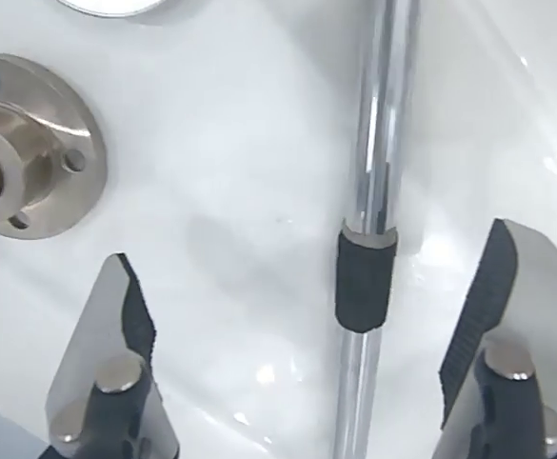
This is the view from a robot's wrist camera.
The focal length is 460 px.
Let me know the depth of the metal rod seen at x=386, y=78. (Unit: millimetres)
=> Approximately 122 millimetres.
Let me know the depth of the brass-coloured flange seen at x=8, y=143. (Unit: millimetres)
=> Approximately 131 millimetres.
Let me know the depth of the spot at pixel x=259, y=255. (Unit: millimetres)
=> Approximately 164 millimetres.
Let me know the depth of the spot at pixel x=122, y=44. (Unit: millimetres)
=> Approximately 135 millimetres.
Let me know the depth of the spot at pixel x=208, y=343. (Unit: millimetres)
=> Approximately 185 millimetres.
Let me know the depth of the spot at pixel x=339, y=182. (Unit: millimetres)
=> Approximately 149 millimetres.
